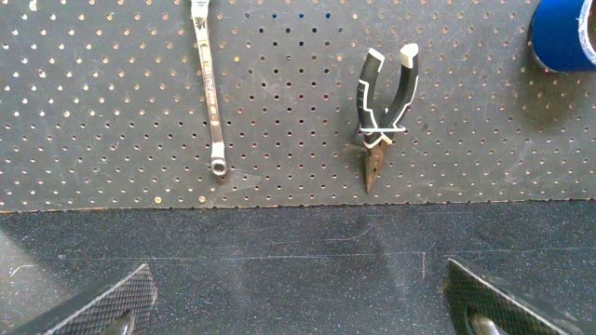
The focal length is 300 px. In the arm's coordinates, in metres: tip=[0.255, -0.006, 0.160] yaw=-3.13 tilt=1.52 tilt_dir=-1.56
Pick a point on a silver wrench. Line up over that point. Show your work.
Silver wrench: at (209, 88)
Spot straight below the gripper: below the picture
Error right in the picture ≈ -0.097 m
Error up in the picture ≈ 0.230 m
Picture right, in the arm's axes = (cos(yaw), sin(yaw)) = (cos(-3.13), sin(-3.13)) = (-1.000, -0.012)
Picture up, in the arm's axes = (-sin(yaw), cos(yaw)) = (0.012, -1.000)
Move = error right * picture right + error up * picture up = -0.097 * (-1.000, -0.012) + 0.230 * (0.012, -1.000) = (0.100, -0.229) m
New position = tip + move = (0.255, -0.006) + (0.100, -0.229) = (0.355, -0.235) m
Distance to move = sqrt(0.100^2 + (-0.229)^2) = 0.250 m
Lined up already (within 0.02 m)? 0.250 >= 0.02, so no
